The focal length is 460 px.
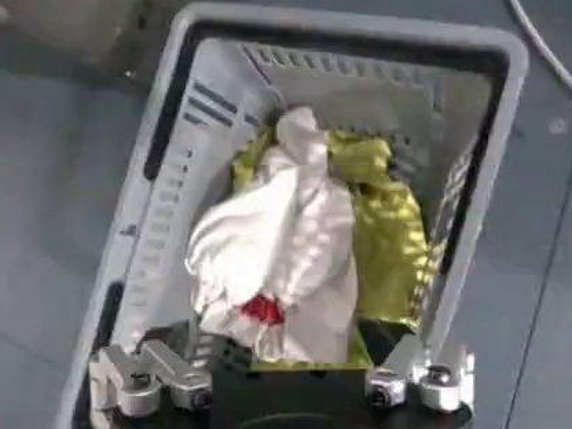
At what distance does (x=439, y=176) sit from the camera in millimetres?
477

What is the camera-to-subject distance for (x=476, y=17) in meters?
0.48

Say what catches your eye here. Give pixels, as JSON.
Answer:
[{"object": "crumpled white cloth", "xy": [278, 250]}, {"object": "yellow-green garment", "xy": [398, 227]}, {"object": "basket", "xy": [369, 29]}]

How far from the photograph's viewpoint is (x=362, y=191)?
48.2cm

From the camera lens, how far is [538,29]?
0.46 m

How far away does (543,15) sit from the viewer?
460 millimetres
